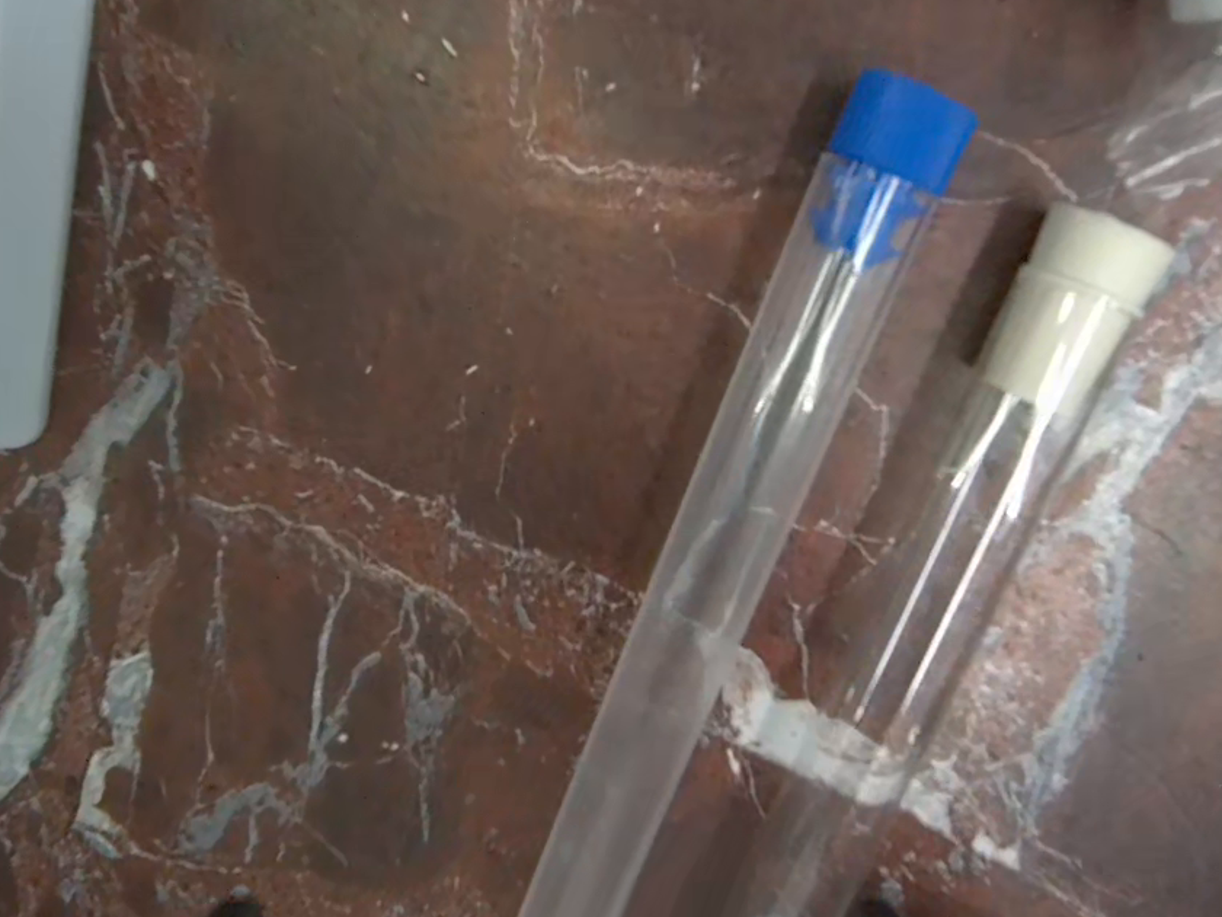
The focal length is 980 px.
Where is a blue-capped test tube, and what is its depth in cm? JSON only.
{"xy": [905, 133], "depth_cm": 11.7}
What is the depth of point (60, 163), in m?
0.15
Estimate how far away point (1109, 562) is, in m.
0.13
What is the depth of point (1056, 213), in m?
0.12
